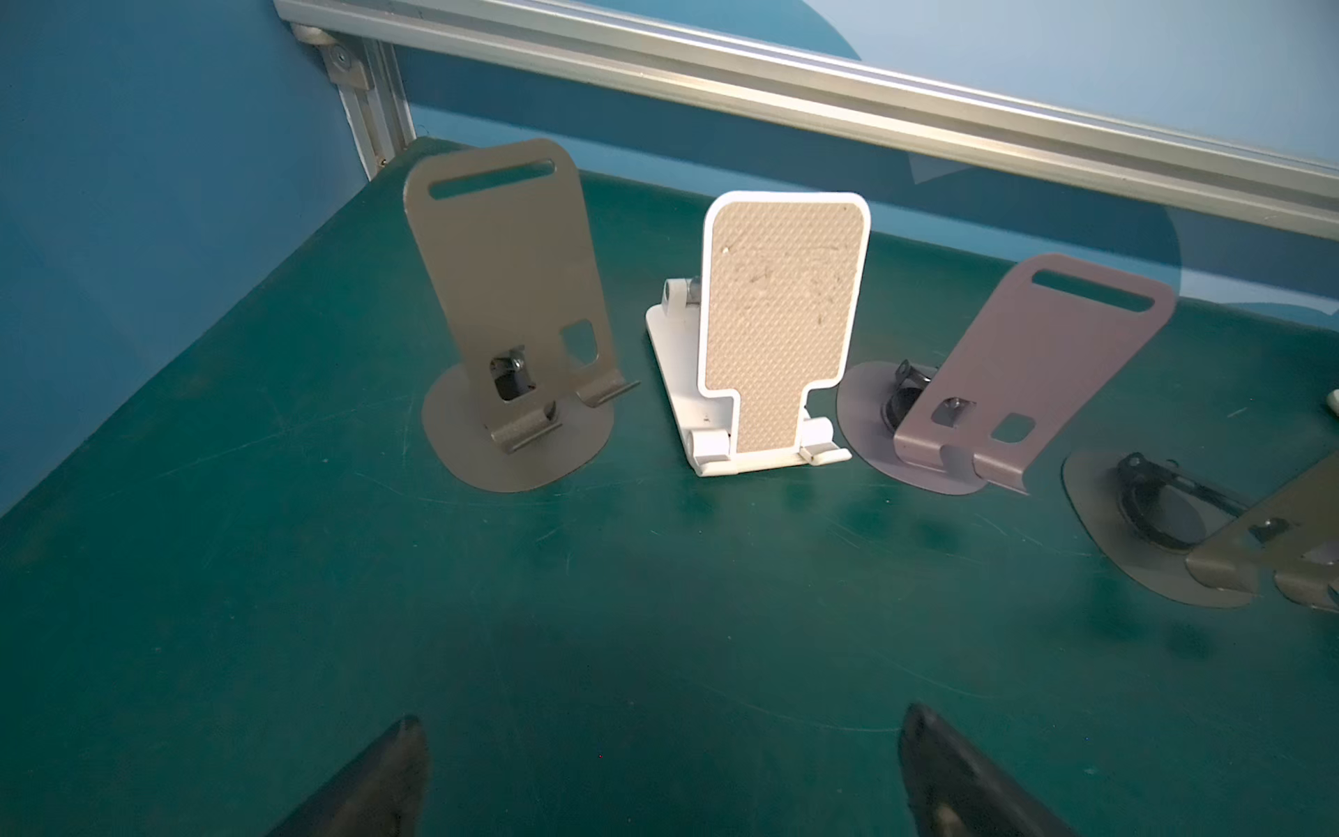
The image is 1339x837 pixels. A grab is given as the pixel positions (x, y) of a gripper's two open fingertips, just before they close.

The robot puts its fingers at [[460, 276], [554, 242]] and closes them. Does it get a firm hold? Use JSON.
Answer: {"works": false, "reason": "too_narrow"}

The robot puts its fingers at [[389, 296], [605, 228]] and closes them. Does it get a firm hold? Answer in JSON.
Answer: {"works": true}

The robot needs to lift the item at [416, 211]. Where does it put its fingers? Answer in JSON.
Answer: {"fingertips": [[398, 248], [628, 245]]}

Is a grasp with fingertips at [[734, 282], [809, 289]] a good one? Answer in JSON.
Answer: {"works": false, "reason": "too_narrow"}

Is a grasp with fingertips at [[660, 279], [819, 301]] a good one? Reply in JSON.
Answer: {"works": false, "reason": "slips"}

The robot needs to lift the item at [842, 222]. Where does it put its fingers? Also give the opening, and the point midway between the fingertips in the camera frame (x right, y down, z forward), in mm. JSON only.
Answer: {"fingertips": [[668, 275], [871, 296]], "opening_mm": 82, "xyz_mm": [44, -65, 182]}

